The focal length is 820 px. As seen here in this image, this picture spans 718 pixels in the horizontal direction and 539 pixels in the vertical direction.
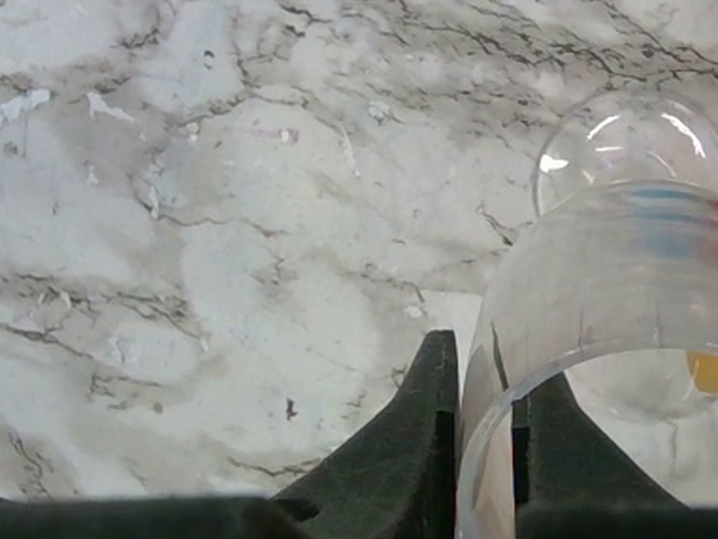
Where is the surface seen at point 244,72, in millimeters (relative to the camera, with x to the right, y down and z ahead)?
(-38, -68, 294)

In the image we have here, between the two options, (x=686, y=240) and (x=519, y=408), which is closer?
(x=519, y=408)

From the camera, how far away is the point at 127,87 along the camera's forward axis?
306 millimetres

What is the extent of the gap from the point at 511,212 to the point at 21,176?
0.18 meters

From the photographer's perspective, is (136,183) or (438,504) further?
(136,183)

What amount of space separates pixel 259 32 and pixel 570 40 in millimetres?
106

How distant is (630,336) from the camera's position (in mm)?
119

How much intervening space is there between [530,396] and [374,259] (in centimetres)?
19.6

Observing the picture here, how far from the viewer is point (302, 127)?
0.967 ft

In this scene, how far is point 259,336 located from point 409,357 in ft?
0.19

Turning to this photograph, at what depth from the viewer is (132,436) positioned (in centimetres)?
35.2

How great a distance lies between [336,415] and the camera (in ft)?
1.07

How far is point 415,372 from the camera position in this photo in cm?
12.2

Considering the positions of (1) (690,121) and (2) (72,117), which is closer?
(1) (690,121)

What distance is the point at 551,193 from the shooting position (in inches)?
11.00

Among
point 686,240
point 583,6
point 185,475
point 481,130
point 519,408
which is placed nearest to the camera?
point 519,408

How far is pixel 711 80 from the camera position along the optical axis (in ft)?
0.83

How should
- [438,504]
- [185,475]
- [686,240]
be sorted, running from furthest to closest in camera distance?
1. [185,475]
2. [686,240]
3. [438,504]

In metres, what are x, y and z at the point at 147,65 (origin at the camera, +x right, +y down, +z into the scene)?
(-0.071, -0.071, 0.302)

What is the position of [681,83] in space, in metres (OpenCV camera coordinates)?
(0.107, -0.062, 0.257)

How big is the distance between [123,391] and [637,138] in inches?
8.69

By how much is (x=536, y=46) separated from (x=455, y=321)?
0.10 metres

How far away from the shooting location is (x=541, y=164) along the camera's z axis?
0.909 ft
